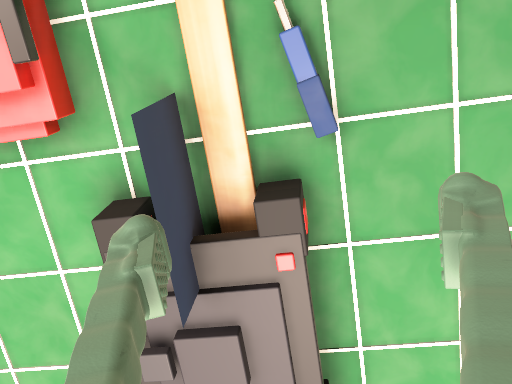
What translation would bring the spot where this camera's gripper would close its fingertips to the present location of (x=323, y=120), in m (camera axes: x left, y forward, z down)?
(-0.041, 0.225, -0.072)

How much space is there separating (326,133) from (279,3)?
4.38 inches

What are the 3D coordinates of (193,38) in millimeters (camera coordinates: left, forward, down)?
(52, 397, -129)

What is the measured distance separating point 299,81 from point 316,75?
1.5cm

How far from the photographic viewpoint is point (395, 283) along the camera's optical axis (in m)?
0.463

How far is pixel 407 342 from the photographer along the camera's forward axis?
484mm

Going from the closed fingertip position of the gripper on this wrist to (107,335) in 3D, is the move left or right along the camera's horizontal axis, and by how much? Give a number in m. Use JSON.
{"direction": "left", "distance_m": 0.049}

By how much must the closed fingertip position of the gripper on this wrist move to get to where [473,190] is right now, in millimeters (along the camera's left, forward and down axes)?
(-52, -27, -12)

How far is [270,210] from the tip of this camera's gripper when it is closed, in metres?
0.223

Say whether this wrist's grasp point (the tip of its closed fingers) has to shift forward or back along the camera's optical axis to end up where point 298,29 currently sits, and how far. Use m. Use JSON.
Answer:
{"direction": "forward", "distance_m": 0.205}

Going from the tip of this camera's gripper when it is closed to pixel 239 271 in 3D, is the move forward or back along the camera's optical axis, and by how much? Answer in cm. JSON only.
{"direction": "forward", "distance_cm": 24.4}

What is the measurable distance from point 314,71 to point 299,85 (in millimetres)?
16

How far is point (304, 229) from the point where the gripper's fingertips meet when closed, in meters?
0.229

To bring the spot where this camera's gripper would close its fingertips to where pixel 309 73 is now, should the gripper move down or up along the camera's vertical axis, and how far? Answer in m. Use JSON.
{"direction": "up", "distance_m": 0.109}

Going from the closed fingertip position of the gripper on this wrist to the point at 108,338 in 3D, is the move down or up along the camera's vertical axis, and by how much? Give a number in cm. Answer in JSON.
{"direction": "down", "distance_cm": 2.1}

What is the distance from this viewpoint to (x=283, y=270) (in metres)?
0.407

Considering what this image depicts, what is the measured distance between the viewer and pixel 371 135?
1.369 ft

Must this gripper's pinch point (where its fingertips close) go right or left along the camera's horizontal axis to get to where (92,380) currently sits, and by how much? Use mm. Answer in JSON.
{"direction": "left", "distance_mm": 48}

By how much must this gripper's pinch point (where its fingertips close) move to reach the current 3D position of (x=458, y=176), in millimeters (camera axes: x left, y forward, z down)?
(-49, -22, -17)

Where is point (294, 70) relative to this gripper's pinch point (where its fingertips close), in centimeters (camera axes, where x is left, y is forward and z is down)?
(-1.6, 21.6, -11.2)
